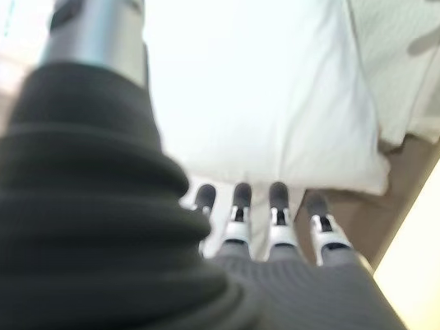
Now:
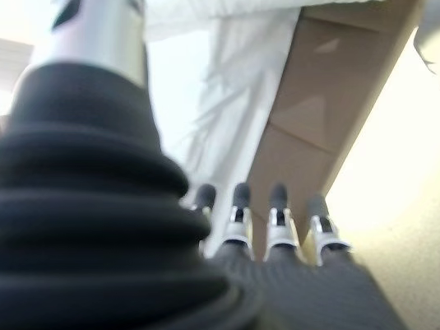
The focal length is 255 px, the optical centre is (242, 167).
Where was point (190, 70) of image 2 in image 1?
[221, 230]
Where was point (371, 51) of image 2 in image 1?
[389, 230]
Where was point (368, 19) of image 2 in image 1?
[382, 203]
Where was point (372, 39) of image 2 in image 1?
[389, 220]
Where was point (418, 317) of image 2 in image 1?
out of view
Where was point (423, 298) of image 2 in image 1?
out of view
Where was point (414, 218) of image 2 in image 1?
out of view
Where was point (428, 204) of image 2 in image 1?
out of view
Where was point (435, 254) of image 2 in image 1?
out of view
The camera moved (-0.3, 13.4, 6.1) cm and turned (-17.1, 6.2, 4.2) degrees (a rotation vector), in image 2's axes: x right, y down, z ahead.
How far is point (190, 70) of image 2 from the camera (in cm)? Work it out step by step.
In image 1: (221, 230)
Lens distortion: small
With the camera's turn undone = (221, 230) rotated by (17.1, -6.2, -4.2) degrees = (196, 155)
Parallax in y = 155 - 70 = 85 px
Pixels from centre = 155 - 167 = -12 px
Depth = (focal length * move down - pixels from centre * move ahead) / parallax = (255 * 13.4 - (-12) * 6.1) / 85 = (3417 - (-73.2)) / 85 = 3490.2 / 85 = 41.1 cm
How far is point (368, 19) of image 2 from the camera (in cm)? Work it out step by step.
In image 1: (382, 203)
Lens distortion: too large to triangulate
Estimated depth ~ 39.6 cm
